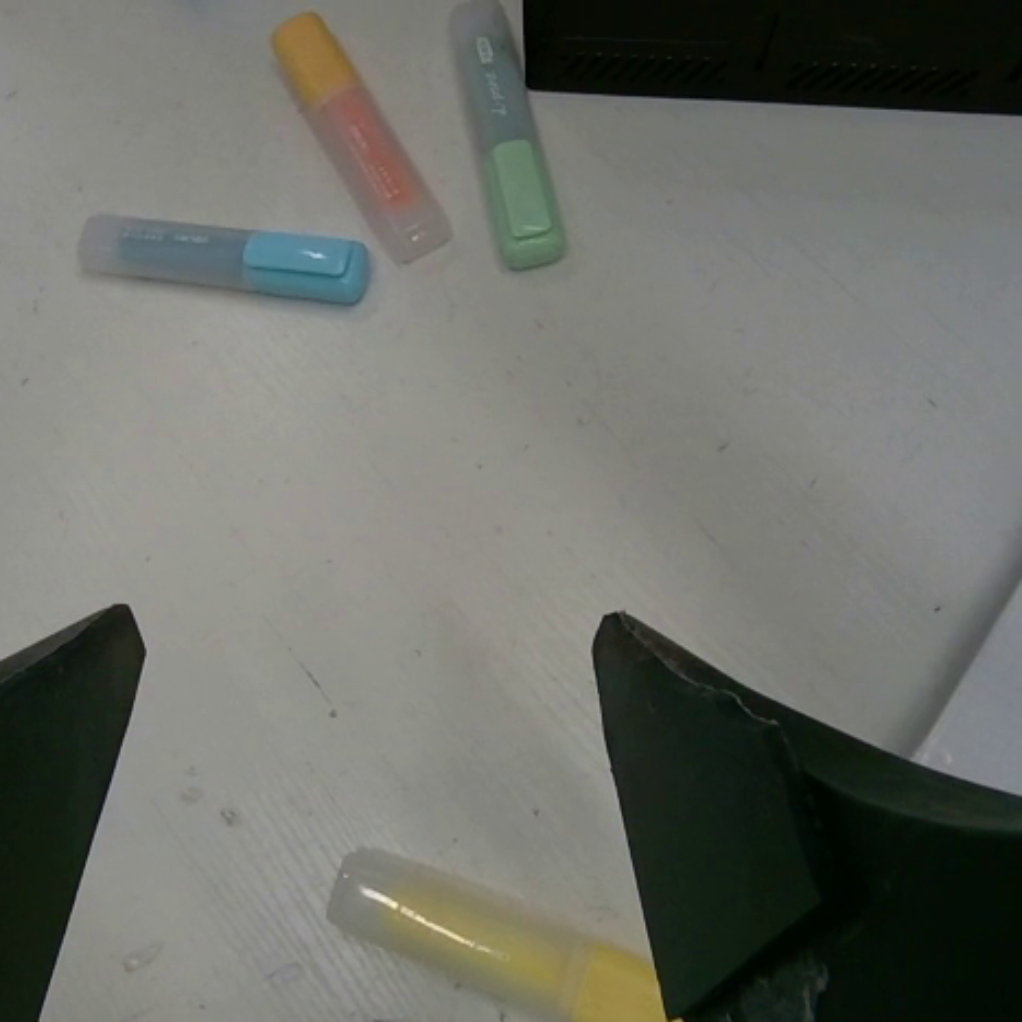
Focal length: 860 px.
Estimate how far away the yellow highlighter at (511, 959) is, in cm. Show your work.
True size ≈ 2.8 cm
Edge pixels: (494, 1001), (533, 910)
Size in pixels = √((533 − 494)² + (1001 − 910)²) = 99 px
Depth = focal length × true size ÷ size in pixels = 860 × 2.8 ÷ 99 = 24.3 cm
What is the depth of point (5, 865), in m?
0.102
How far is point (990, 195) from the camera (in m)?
0.295
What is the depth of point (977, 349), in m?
0.282
